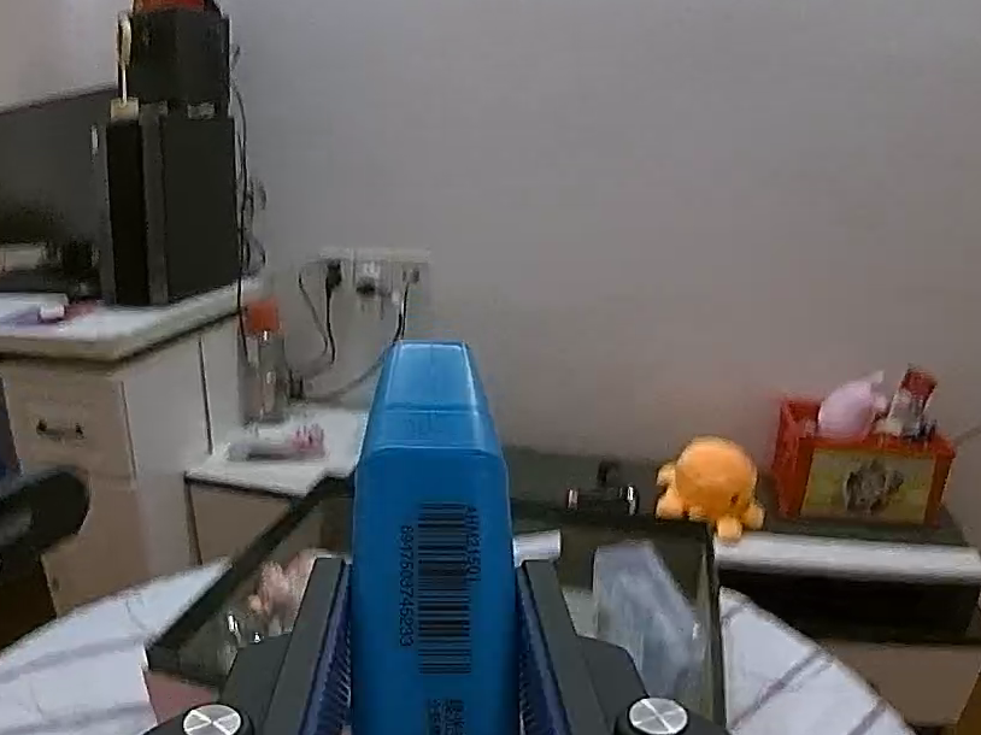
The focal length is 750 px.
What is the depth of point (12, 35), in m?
1.627
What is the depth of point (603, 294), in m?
1.406
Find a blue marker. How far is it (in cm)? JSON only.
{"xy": [432, 584], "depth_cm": 10.6}
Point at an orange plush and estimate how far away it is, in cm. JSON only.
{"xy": [714, 476], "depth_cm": 115.4}
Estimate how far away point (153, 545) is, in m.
1.261
